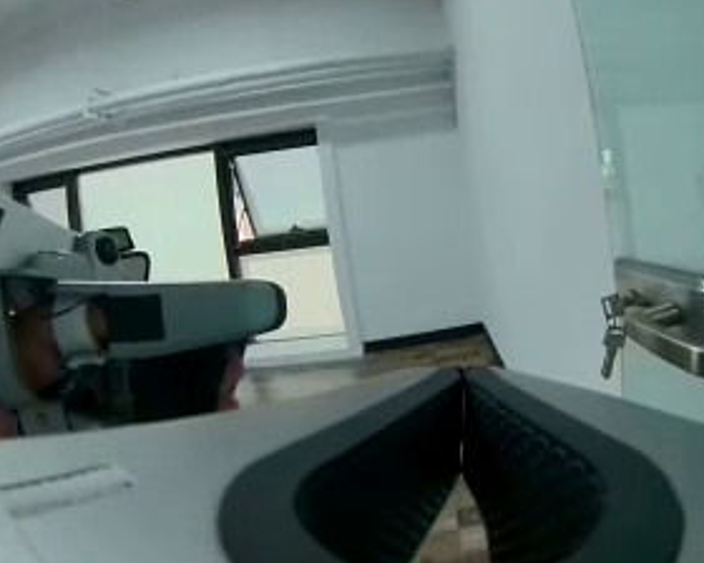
<question>I want to know how far the spot at pixel [343, 310] is from the camera. A rough figure will do.</question>
<answer>2.7 m</answer>
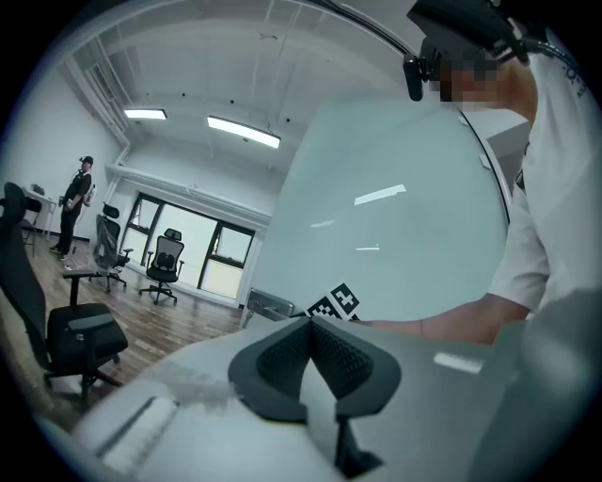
<question>I want to know how far the spot at pixel [183, 273] is from the camera. A rough figure will do.</question>
<answer>2.5 m</answer>
